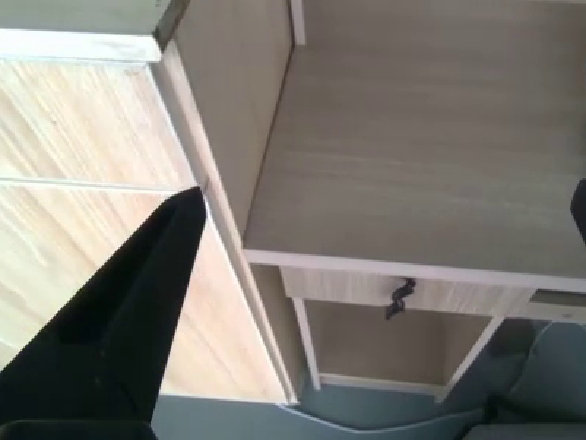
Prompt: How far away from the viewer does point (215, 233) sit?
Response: 0.436 meters.

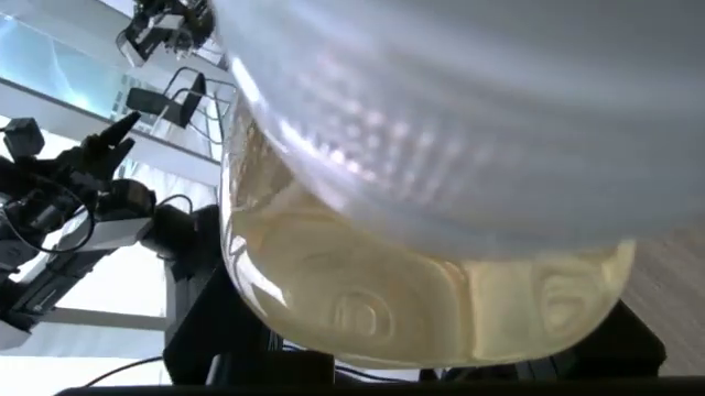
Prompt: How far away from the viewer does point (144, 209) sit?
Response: 0.596 meters.

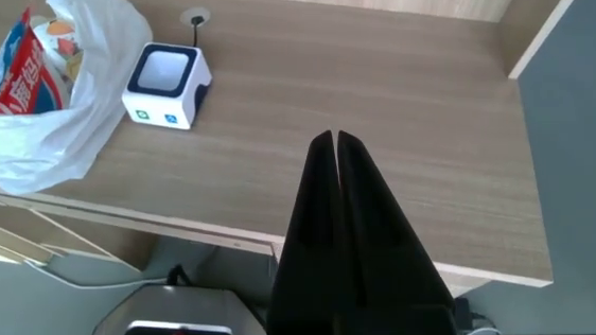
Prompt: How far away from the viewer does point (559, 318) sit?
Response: 1.052 meters.

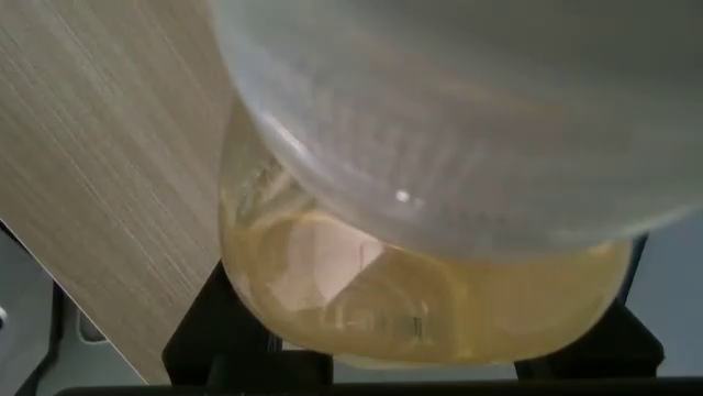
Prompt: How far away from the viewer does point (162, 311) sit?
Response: 0.328 meters.

